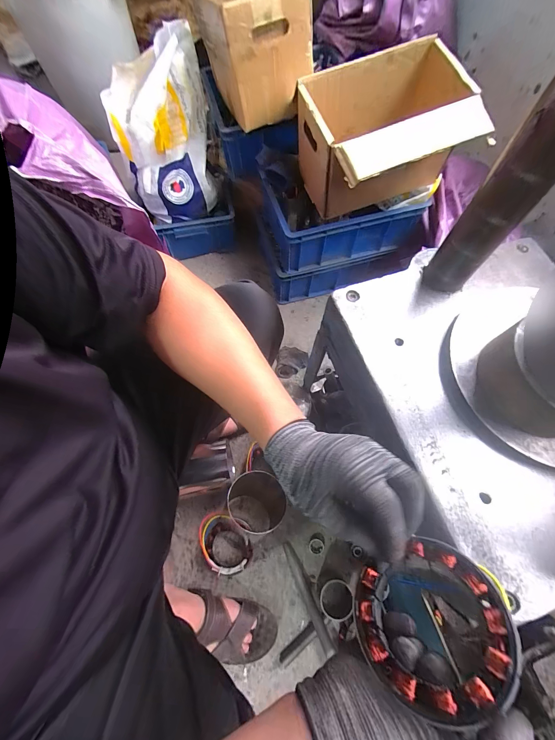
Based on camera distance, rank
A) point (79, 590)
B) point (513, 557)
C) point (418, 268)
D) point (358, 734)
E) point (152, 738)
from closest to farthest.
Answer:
1. point (358, 734)
2. point (79, 590)
3. point (152, 738)
4. point (513, 557)
5. point (418, 268)

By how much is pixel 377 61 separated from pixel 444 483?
82.9cm

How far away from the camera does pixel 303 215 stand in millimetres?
886

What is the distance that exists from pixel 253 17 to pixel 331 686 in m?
0.99

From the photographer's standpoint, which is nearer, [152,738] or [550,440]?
[152,738]

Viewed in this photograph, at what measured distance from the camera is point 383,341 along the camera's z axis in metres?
0.45

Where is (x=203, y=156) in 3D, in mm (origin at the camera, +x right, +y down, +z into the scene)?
(-211, -607, 852)

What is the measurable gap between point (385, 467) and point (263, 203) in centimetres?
96.4

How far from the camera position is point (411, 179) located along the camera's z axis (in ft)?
2.39

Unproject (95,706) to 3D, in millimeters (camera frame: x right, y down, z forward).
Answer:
(-178, 328, 292)

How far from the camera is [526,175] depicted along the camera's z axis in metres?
0.32

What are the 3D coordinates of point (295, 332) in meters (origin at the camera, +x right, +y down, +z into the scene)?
(0.058, -0.121, 0.964)

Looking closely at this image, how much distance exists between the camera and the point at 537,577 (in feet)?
1.10

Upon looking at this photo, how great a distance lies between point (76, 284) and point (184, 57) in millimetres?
802

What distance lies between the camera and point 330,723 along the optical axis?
0.661ft

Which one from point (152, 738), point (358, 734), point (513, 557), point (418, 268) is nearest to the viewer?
point (358, 734)

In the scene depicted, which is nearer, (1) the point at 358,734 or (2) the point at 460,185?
(1) the point at 358,734

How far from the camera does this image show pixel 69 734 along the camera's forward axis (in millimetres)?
275

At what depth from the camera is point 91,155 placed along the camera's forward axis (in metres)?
0.65

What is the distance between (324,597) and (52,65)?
1.88 m

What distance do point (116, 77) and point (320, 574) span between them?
1.21m

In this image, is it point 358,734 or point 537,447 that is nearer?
point 358,734

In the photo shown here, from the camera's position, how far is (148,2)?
4.049 ft
